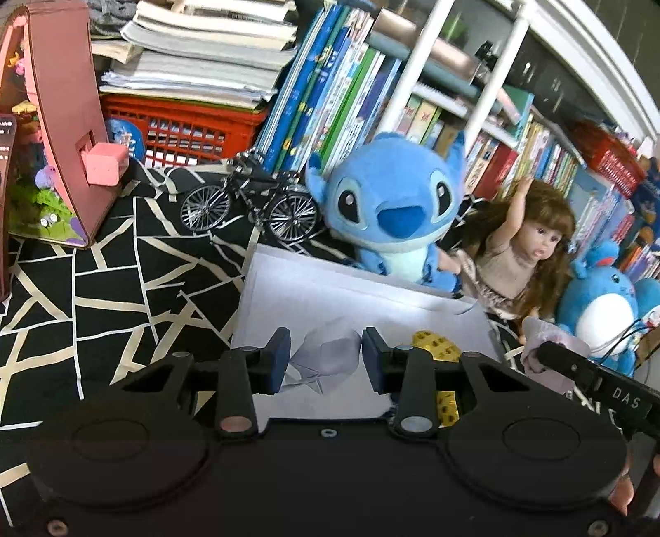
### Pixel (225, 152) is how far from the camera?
approx. 33.4 centimeters

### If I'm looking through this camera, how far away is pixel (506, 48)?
approx. 28.4 centimeters

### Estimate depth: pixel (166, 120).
approx. 30.2 centimeters

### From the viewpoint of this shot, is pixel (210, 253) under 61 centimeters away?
yes

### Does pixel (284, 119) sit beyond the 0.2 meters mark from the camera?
yes

